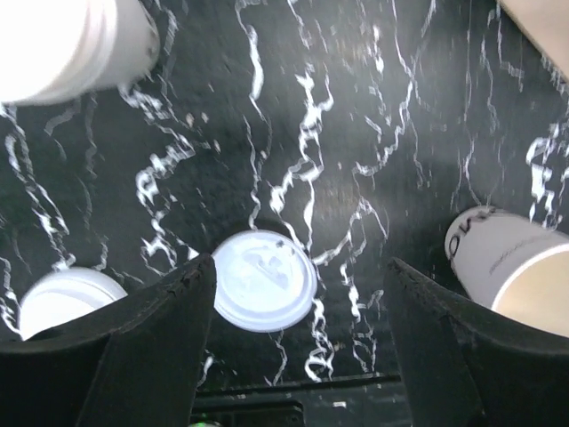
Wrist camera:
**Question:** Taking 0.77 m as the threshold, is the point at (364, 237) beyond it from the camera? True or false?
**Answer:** False

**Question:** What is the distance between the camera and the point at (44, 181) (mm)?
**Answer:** 318 mm

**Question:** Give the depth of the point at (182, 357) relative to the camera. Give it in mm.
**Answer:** 110 mm

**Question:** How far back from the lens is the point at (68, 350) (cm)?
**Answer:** 5.9 cm

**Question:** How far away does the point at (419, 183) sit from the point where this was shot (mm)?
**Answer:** 313 mm

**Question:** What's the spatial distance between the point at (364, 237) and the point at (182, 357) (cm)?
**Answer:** 23.9 cm

